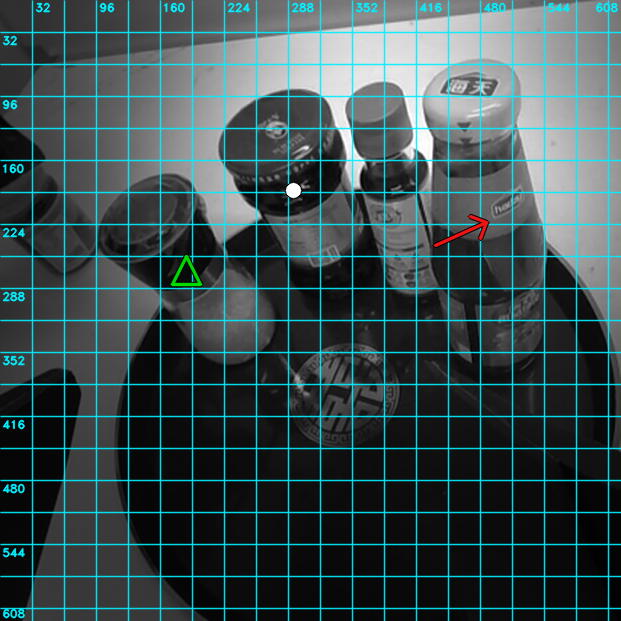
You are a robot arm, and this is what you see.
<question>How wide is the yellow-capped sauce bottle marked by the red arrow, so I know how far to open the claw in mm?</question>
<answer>around 42mm</answer>
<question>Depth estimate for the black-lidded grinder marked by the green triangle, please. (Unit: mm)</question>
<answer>around 332mm</answer>
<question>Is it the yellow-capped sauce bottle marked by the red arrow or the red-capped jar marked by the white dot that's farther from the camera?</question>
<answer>the red-capped jar</answer>
